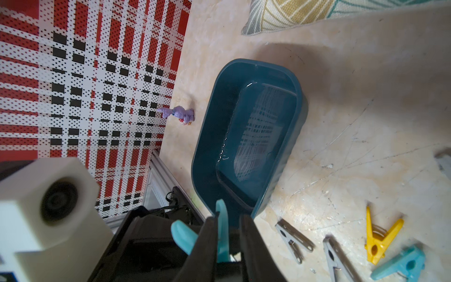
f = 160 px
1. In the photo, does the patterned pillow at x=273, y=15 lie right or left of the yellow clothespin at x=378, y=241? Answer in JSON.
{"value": "left"}
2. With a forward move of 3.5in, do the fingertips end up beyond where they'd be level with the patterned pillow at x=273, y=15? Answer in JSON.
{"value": false}
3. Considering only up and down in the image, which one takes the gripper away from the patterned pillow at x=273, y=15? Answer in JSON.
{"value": "down"}
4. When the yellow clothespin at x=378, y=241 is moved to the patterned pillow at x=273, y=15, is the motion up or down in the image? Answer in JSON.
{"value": "up"}
